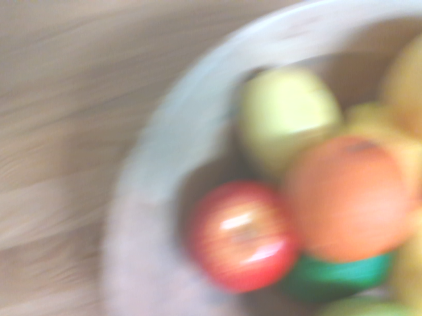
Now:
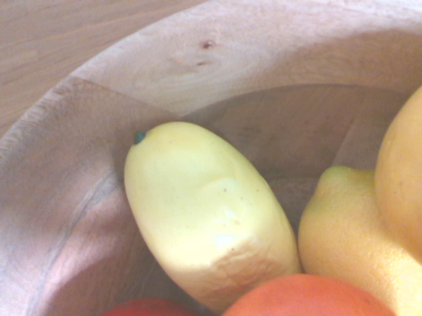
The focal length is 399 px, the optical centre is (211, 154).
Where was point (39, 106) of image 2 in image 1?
[200, 53]
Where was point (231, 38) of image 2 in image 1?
[302, 22]
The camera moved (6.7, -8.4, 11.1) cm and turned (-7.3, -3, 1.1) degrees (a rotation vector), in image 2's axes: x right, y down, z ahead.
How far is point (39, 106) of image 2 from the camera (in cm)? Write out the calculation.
Same point in image 1: (200, 53)
Lens distortion: small
With the camera's turn undone = (200, 53) rotated by (7.3, 3, -1.1) degrees = (218, -3)
Parallax in x = 218 - 39 = 179 px
Pixels from centre = 218 - 211 = 7 px
Depth = (focal length · move right - pixels from centre · move ahead) / parallax = (399 · 6.7 - 7 · 11.1) / 179 = (2673.3 - 77.7) / 179 = 2595.6 / 179 = 14.5 cm
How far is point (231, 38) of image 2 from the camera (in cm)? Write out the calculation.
Same point in image 1: (302, 22)
Lens distortion: small
With the camera's turn undone = (302, 22) rotated by (7.3, 3, -1.1) degrees = (327, -42)
Parallax in x = 327 - 231 = 96 px
Pixels from centre = 327 - 211 = 116 px
Depth = (focal length · move right - pixels from centre · move ahead) / parallax = (399 · 6.7 - 116 · 11.1) / 96 = (2673.3 - 1287.6) / 96 = 1385.7 / 96 = 14.4 cm
